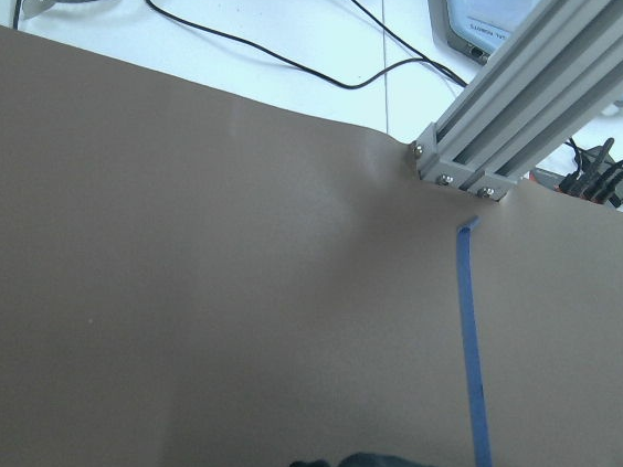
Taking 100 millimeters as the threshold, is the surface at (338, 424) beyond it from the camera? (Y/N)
Y
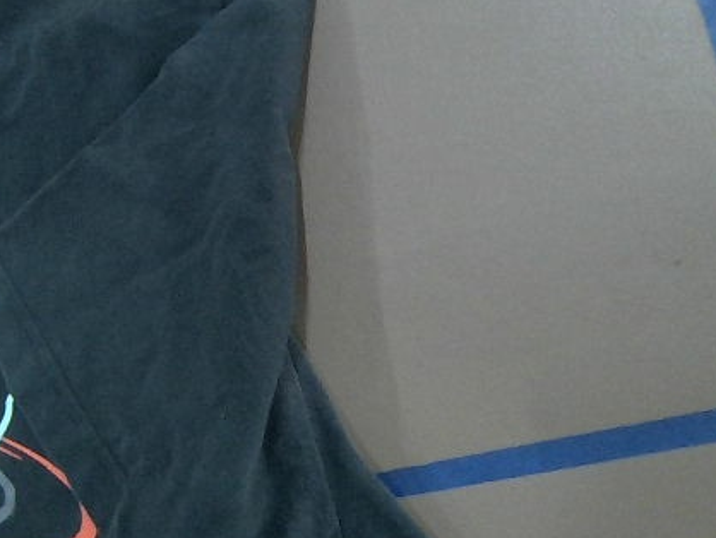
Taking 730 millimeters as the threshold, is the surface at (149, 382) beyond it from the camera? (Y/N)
N
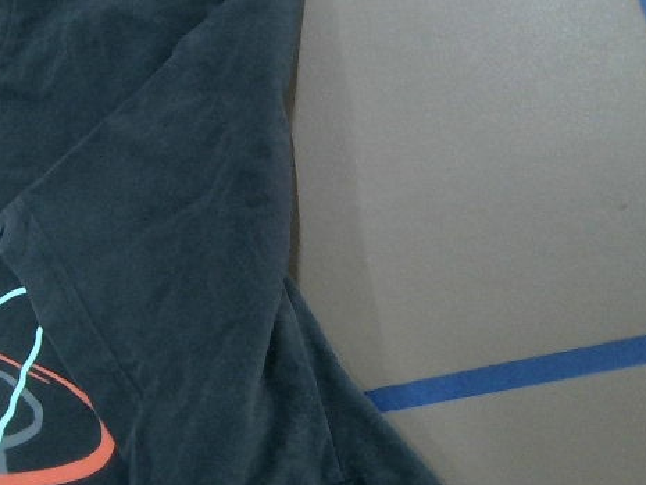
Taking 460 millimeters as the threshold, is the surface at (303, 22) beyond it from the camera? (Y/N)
N
